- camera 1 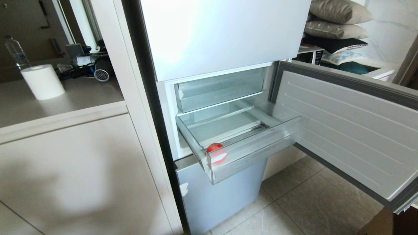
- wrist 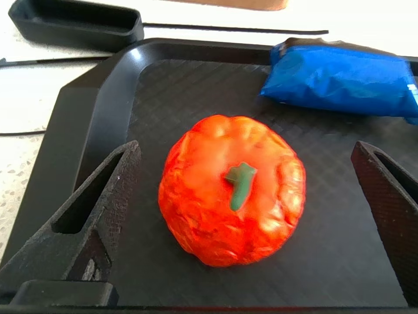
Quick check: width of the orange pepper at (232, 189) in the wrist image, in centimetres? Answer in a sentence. The real-world width of the orange pepper at (232, 189) in the wrist image is close to 7.4 cm.
